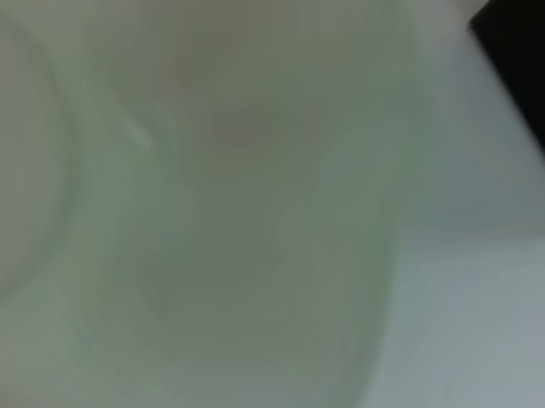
farther from viewpoint the surface at (508, 60) vs the surface at (56, 246)	The surface at (508, 60)
measured depth of the surface at (490, 32)	312 millimeters
sensor-to-surface at (483, 157) distance	302 millimeters
depth to the surface at (446, 253)	286 millimeters
